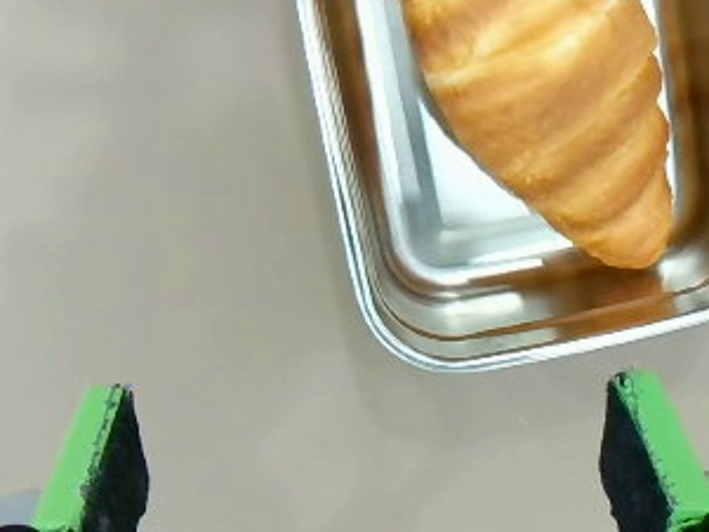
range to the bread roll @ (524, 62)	241 millimeters
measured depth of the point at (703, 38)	255 millimeters
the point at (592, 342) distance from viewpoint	266 millimeters
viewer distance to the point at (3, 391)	319 millimeters
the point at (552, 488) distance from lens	325 millimeters
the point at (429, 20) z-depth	249 millimeters
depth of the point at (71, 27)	276 millimeters
